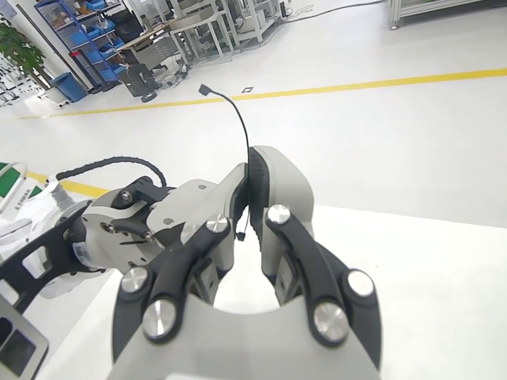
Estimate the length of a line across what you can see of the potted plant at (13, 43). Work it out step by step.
Real size ≈ 57.4 cm
Endpoints: (3, 55), (22, 34)
Size in pixels = sqrt((22 - 3)^2 + (55 - 34)^2) = 28 px
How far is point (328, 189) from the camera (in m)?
1.306
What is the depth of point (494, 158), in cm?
111.4
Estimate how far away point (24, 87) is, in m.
6.297
